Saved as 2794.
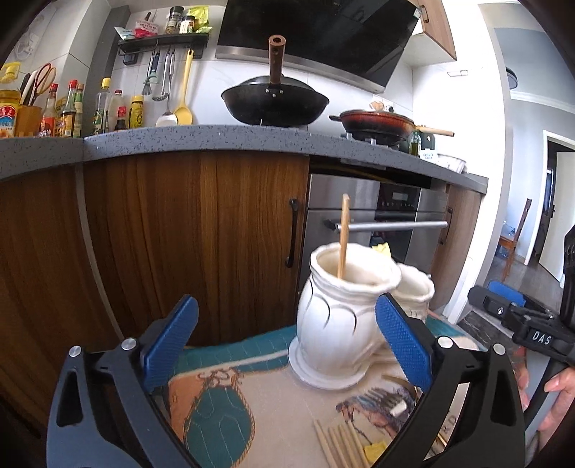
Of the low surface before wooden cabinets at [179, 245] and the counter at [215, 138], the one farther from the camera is the low surface before wooden cabinets.
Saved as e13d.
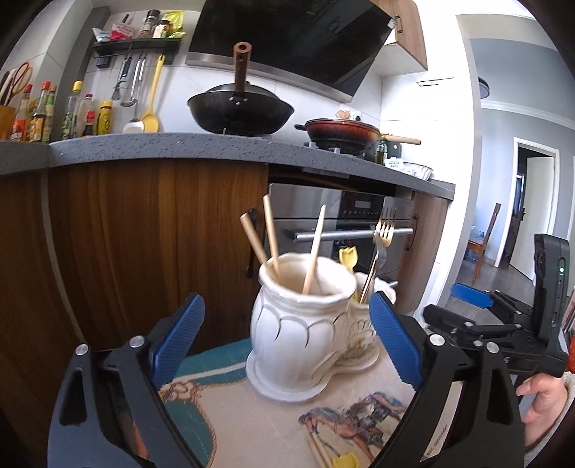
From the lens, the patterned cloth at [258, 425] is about 16.4 centimetres away.
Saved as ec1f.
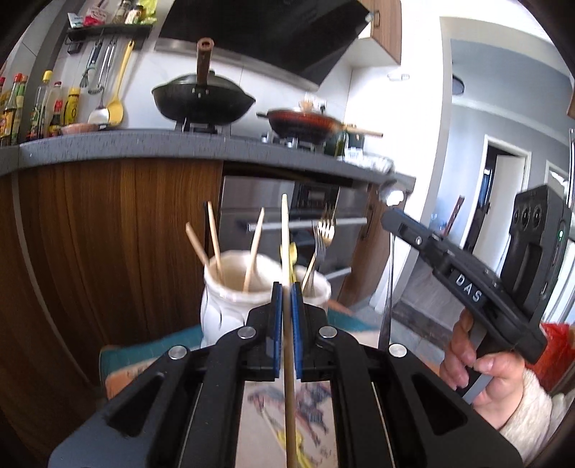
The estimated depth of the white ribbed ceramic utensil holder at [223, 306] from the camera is 19.3 centimetres.
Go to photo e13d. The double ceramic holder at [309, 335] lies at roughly 16.0 centimetres from the camera.
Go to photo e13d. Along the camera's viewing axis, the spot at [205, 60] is 66.2 centimetres out.
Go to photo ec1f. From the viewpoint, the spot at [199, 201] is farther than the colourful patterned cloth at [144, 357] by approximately 21.1 centimetres.
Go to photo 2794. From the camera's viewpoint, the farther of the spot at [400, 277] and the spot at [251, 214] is the spot at [251, 214].
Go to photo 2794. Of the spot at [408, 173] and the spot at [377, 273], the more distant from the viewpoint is the spot at [408, 173].
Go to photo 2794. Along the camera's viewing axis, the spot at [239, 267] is 45.9 centimetres out.
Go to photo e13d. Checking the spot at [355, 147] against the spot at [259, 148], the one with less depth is the spot at [259, 148].
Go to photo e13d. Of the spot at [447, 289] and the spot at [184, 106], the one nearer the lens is the spot at [184, 106].
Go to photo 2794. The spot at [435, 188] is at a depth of 69.6 centimetres.
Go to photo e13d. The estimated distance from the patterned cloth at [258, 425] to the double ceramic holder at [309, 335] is 12.5 centimetres.
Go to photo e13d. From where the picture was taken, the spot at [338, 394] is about 21.2 centimetres away.
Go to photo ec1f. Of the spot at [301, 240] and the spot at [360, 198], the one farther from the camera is the spot at [360, 198].
